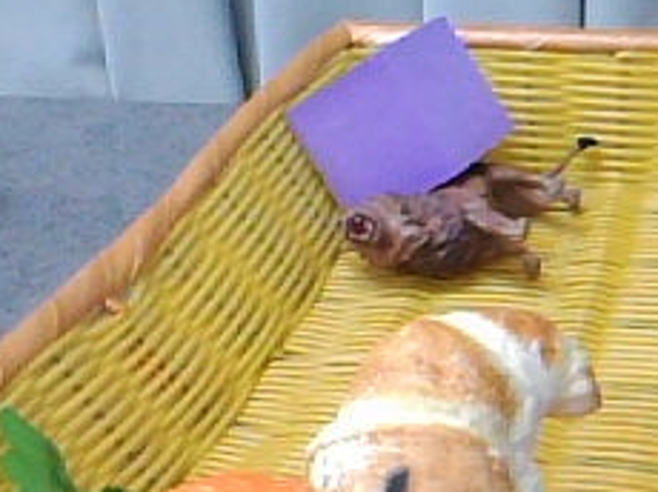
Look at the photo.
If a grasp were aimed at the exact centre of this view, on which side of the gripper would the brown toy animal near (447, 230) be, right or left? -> right
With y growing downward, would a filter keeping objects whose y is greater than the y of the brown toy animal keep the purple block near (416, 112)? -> no
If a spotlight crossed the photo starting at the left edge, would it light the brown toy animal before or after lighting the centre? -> after
